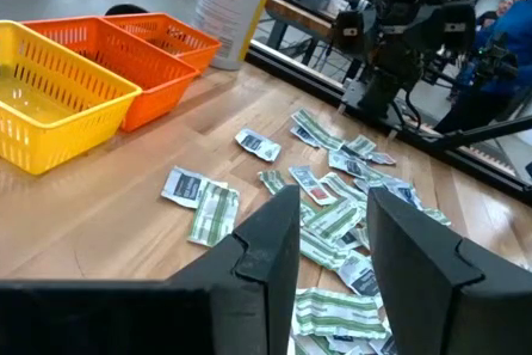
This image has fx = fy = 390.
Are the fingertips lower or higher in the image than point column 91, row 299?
Higher
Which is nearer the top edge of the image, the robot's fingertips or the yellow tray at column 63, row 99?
The yellow tray at column 63, row 99
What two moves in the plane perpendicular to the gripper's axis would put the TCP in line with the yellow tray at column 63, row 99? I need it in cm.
Left 24.5cm, down 3.3cm
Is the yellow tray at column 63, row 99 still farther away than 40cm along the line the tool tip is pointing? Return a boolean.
False
